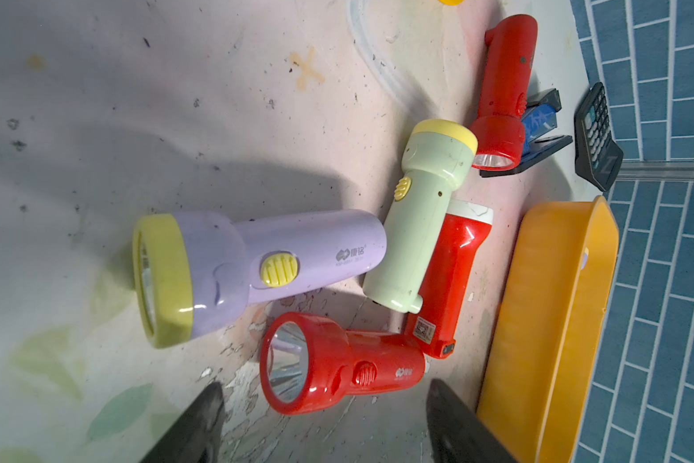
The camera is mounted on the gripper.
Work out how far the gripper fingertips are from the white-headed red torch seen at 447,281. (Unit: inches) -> 6.5
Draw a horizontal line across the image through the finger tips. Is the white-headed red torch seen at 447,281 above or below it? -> above
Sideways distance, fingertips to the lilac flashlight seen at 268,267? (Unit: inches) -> left 0.9
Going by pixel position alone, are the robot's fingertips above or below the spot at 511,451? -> above
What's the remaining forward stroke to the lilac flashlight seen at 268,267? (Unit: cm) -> 3.6
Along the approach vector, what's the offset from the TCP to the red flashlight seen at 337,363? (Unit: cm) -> 3.8
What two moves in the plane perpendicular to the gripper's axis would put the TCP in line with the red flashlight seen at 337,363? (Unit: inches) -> right 0.2, down 1.6
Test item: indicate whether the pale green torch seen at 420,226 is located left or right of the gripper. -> right
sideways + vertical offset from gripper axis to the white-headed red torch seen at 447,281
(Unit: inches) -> right 3.7, down 2.3
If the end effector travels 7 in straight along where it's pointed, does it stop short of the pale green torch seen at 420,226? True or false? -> false
